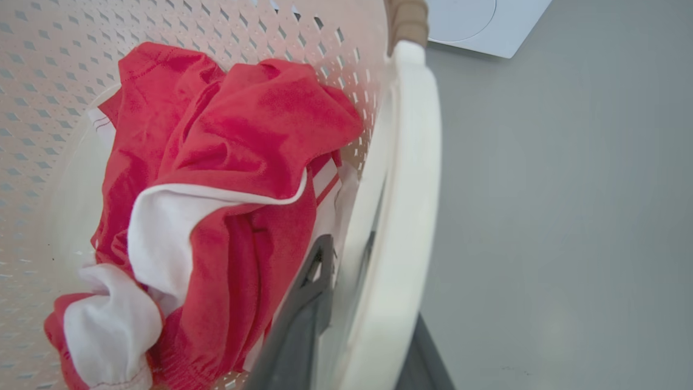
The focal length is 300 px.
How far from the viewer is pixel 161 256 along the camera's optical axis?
12.0 cm

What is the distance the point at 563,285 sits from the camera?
0.201 meters

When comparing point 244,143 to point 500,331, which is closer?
point 244,143

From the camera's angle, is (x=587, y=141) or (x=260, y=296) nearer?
(x=260, y=296)

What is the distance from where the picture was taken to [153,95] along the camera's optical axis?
188mm

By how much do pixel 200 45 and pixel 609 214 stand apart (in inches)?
11.53

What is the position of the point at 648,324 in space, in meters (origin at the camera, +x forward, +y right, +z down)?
(0.191, 0.200, 0.086)

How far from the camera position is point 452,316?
0.677 feet

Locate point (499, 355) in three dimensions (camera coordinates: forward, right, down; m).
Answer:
(0.201, 0.103, 0.108)

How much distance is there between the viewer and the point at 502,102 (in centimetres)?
22.0

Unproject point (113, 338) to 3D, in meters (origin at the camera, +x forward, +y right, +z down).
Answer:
(0.121, -0.097, 0.060)

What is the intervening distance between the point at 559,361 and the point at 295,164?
8.47 inches

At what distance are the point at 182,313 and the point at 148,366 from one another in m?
0.034

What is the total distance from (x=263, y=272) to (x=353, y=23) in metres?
0.113

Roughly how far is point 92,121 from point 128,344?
0.189 metres

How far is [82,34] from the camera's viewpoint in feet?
0.613

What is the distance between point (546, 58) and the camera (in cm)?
22.1

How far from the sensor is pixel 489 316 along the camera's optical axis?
20.4 cm

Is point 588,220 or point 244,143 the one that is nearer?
point 244,143

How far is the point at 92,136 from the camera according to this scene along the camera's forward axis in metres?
0.224

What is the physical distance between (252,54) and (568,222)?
0.234 metres
